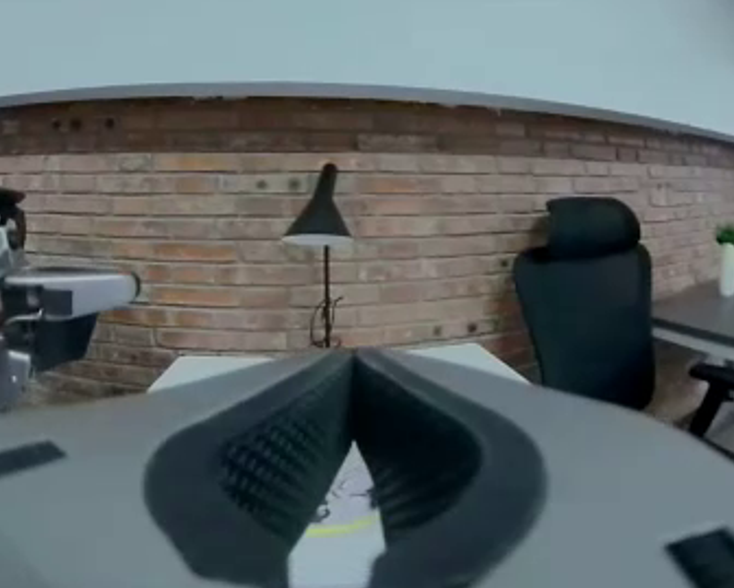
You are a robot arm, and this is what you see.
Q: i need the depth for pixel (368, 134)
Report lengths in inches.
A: Approx. 32.4 in
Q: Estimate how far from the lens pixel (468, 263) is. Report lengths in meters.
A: Approx. 0.959 m
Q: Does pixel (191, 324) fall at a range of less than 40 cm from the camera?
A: No
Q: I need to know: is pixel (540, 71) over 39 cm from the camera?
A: Yes
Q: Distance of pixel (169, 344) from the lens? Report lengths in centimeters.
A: Approx. 85.7 cm
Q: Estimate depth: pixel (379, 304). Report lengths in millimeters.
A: Approx. 934 mm
